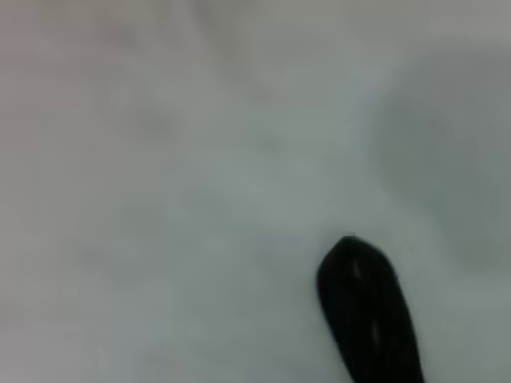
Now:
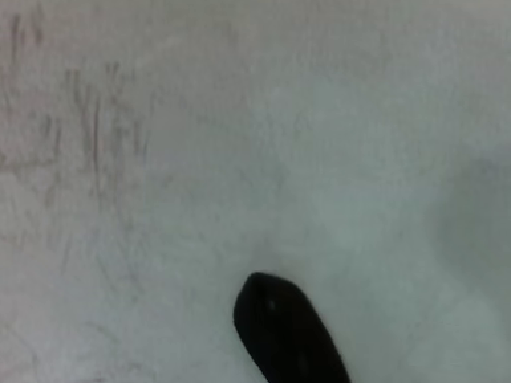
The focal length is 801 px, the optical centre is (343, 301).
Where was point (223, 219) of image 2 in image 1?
[341, 75]
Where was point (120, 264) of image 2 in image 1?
[245, 131]
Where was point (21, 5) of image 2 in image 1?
out of view
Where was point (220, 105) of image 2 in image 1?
out of view
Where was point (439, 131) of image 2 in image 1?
out of view
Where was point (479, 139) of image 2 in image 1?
out of view
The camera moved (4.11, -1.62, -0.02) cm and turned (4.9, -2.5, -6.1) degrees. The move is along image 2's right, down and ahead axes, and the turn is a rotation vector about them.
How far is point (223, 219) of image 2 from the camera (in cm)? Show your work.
Same point in image 1: (341, 75)
Lens distortion: small
Without the rotation = (341, 75) rotated by (-4.9, 2.5, 6.1) degrees = (396, 150)
Disparity in x = 396 - 223 = 173 px
Pixels from centre = 396 - 343 = 53 px
Depth = (focal length * move right - pixels from centre * move ahead) / disparity = (801 * 4.11 - 53 * (-0.02)) / 173 = (3292.11 - (-1.06)) / 173 = 3293.17 / 173 = 19.0 cm
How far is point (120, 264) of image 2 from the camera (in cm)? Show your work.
Same point in image 1: (245, 131)
Lens distortion: small
Without the rotation = (245, 131) rotated by (-4.9, 2.5, 6.1) degrees = (296, 195)
Disparity in x = 296 - 120 = 176 px
Pixels from centre = 296 - 343 = -47 px
Depth = (focal length * move right - pixels from centre * move ahead) / disparity = (801 * 4.11 - (-47) * (-0.02)) / 176 = (3292.11 - 0.94) / 176 = 3291.17 / 176 = 18.7 cm
